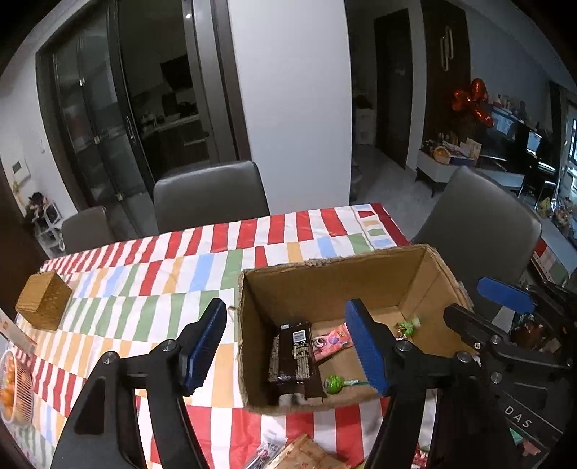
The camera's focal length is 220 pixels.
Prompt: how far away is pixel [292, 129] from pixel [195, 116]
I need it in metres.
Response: 2.247

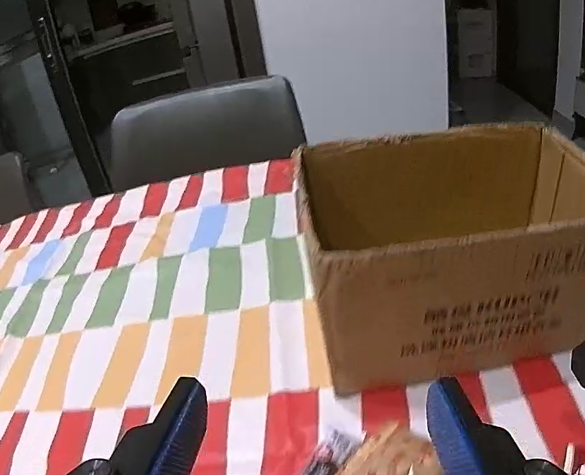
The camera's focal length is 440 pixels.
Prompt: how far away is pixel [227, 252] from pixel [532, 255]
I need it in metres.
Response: 0.356

